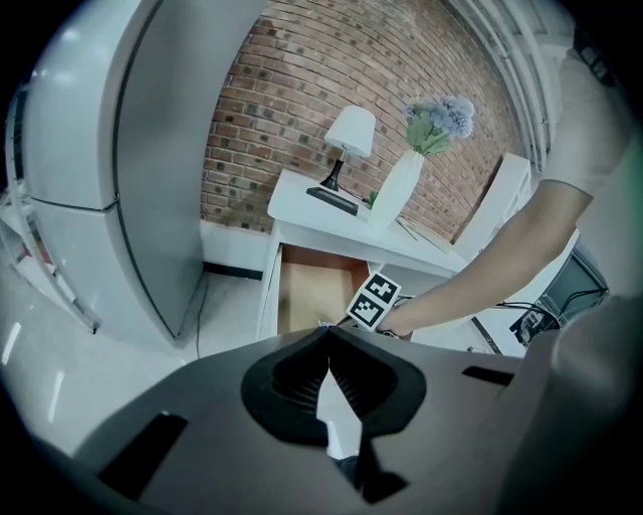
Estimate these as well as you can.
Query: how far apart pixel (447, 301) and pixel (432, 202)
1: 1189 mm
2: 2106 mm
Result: 1
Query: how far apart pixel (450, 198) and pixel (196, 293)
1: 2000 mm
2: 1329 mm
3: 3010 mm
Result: 1
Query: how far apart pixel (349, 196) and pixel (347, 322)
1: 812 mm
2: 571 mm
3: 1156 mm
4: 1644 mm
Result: 2
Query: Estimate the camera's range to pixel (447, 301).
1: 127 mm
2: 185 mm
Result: 2
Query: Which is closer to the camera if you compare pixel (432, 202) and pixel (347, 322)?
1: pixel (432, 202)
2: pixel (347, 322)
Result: 2
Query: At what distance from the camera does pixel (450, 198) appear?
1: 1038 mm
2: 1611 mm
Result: 1
